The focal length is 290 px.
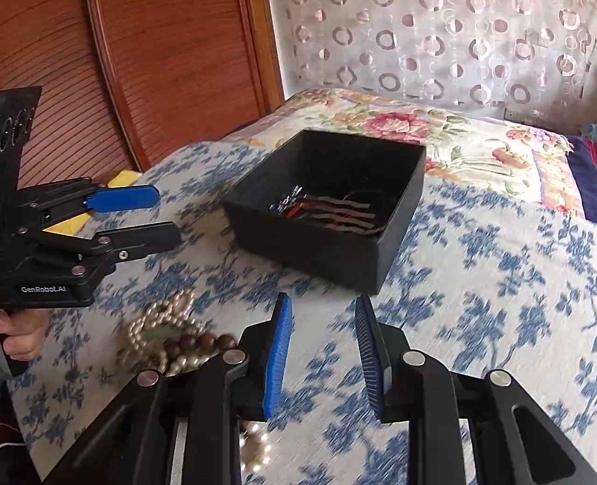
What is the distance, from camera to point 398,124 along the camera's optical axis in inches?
40.43

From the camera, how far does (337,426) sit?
0.137 m

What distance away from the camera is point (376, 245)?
0.156m

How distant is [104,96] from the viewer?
2.222 ft

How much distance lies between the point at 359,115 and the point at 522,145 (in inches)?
27.70

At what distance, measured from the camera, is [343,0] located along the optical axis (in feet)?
4.736

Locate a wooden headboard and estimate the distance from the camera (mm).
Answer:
(161,34), 728 mm

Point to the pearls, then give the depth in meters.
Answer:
(161, 324), 0.199 meters

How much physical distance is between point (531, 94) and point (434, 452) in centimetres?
211.2

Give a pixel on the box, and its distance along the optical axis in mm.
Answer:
[316,253], 192 mm

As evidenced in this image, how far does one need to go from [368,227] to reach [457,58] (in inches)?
74.57

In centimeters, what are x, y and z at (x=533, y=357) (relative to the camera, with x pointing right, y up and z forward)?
(15.0, -7.8, 12.9)

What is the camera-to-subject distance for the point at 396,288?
0.195 m

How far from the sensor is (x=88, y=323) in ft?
0.717

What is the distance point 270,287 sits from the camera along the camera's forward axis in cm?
21.8

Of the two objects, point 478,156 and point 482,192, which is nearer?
point 482,192

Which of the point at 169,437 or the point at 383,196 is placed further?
the point at 383,196

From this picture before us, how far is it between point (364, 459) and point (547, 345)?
0.141 metres

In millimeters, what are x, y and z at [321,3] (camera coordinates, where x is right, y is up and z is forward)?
(120, 1696, 1529)

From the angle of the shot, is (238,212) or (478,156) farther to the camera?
(478,156)
